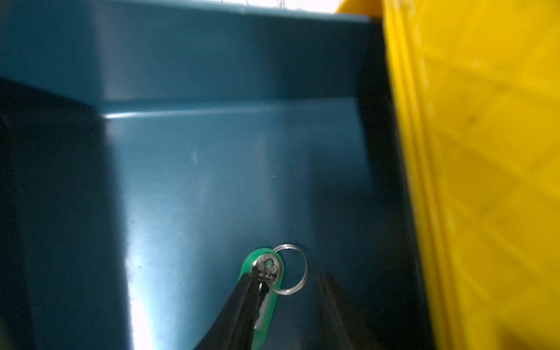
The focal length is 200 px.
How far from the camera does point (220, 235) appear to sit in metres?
0.095

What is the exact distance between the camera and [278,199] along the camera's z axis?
106 millimetres

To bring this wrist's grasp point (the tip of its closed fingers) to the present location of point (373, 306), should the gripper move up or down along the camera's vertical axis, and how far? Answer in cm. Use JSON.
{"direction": "down", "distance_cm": 2.5}

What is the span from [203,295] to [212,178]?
0.166ft

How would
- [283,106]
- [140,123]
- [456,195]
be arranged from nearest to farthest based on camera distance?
[456,195]
[140,123]
[283,106]

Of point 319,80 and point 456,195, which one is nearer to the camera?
point 456,195

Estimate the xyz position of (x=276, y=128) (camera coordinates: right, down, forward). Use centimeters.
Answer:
(-0.3, -2.3, 10.8)

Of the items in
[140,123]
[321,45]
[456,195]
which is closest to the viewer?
[456,195]

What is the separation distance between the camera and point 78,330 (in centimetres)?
7.7

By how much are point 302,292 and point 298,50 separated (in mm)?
105

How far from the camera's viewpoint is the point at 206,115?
0.097 meters

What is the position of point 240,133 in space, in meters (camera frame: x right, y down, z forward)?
(-0.021, -0.020, 0.102)

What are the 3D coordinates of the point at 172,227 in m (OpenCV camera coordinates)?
(-0.050, 0.023, 0.089)

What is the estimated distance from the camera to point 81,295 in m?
0.078

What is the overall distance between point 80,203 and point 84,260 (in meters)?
0.022

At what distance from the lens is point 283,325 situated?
10.0 cm

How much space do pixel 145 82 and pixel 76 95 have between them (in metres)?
0.027

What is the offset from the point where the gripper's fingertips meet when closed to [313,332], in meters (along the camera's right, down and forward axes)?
(0.016, 0.028, 0.008)

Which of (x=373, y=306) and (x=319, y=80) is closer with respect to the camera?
(x=319, y=80)

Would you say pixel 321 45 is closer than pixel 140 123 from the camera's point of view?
Yes

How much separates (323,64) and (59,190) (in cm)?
11.6

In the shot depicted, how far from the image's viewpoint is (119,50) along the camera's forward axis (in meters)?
0.056

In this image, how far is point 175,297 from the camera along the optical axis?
0.088m

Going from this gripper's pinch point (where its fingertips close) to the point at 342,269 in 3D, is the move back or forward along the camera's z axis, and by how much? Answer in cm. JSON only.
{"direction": "forward", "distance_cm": 1.9}

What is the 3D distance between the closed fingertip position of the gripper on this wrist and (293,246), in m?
0.019

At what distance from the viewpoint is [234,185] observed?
0.326 feet
